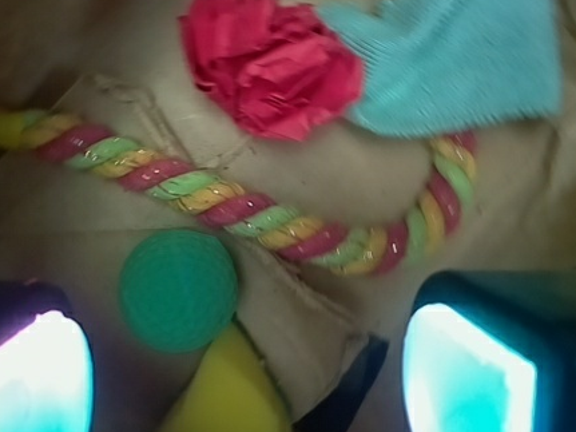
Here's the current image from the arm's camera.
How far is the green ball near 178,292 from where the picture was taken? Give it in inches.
~6.0 inches
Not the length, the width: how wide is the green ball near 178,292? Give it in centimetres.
~4.2 centimetres
